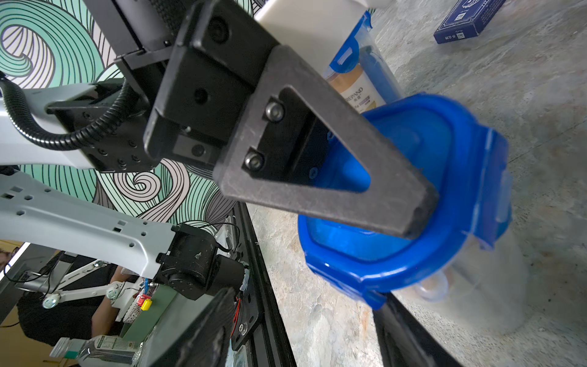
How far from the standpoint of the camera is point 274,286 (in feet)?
1.063

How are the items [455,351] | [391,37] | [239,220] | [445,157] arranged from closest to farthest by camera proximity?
[445,157]
[455,351]
[391,37]
[239,220]

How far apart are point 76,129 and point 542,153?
37.2 centimetres

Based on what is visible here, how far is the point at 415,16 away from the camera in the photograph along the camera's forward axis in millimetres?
421

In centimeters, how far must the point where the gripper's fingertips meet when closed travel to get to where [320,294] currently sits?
18.1

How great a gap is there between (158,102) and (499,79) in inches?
12.65

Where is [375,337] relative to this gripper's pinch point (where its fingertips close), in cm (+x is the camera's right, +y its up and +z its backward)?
(7.0, -8.2, -9.3)

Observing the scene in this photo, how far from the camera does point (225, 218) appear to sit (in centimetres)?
67.4

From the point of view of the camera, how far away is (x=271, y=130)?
0.285ft

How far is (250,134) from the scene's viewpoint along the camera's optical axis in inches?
3.42

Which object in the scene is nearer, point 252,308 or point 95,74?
point 252,308

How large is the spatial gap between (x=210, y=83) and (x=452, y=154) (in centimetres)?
9.0

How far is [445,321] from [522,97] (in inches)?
8.24

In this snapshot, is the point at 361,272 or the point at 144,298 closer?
the point at 361,272

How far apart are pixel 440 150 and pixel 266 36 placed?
7.8cm

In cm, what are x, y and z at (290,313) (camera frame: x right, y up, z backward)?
(-1.1, -16.5, -27.5)

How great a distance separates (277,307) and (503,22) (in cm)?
46.4

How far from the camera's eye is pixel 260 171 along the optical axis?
8.9cm

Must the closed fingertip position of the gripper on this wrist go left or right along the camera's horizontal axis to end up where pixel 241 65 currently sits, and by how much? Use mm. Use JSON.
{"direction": "left", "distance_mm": 24}

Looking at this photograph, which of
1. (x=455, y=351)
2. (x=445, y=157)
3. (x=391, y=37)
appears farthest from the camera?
(x=391, y=37)

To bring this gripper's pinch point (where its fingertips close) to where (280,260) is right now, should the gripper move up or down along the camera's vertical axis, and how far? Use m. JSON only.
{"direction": "down", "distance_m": 0.073}

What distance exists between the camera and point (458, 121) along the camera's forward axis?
0.216ft

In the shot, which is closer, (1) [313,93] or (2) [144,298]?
(1) [313,93]

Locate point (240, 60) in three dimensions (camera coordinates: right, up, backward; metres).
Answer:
(-0.023, 0.045, -0.083)

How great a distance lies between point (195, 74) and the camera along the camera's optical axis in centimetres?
8.0

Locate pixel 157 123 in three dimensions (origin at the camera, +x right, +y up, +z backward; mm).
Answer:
(-58, 22, -85)

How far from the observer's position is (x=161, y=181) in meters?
0.568
